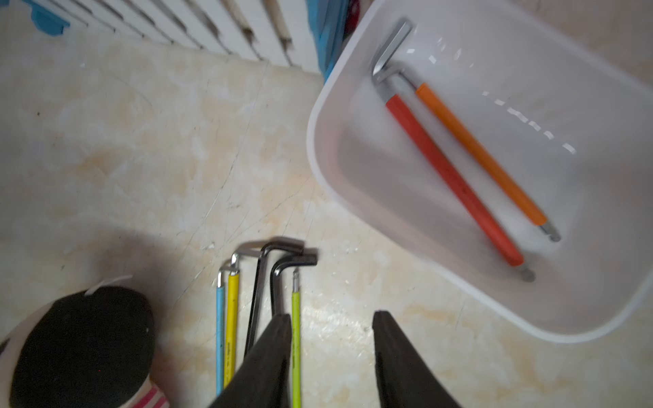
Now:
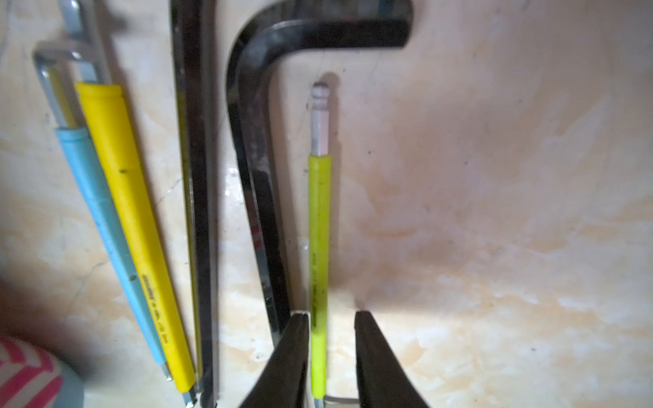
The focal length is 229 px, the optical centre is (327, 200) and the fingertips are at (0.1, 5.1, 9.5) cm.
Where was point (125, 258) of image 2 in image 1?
[222, 335]
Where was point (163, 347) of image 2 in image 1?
[223, 384]
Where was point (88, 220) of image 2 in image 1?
[211, 319]
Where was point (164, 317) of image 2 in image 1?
[230, 365]
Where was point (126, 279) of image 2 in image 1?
[219, 346]
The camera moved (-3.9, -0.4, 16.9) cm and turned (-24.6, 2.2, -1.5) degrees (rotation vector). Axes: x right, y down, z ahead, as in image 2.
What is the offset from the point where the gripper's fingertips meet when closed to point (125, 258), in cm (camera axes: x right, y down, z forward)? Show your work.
In image 1: (222, 335)
Lens distortion: small
Corrected for the turn = (222, 335) rotated by (24.6, -2.2, 1.5) degrees = (224, 222)
Parallax in x = 224 − 125 = 99 px
Pixels from centre = 224 − 327 = -103 px
Depth = (focal length × move right − pixels from centre × move ahead) / parallax = (229 × (-3.9) − (-103) × 16.9) / 99 = (-893.1 − (-1740.7)) / 99 = 847.6 / 99 = 8.6 cm
Right of the camera ≈ -7.6 cm
Down from the camera ≈ 2.0 cm
Offset = (right, down, depth) − fingertips = (-7.6, 2.0, 8.6) − (0.1, 5.1, 9.5) = (-7.7, -3.1, -0.9) cm
Between the fingers? no
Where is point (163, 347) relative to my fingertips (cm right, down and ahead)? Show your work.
In image 1: (223, 384)
Lens distortion: small, but non-square pixels can throw off triangulation
Depth by eye ≈ 10.9 cm
Right of the camera ≈ -7.9 cm
Down from the camera ≈ 6.5 cm
Offset = (right, down, depth) − fingertips = (-7.9, 6.5, 10.9) − (0.1, 5.1, 9.5) = (-8.0, 1.4, 1.4) cm
Between the fingers? no
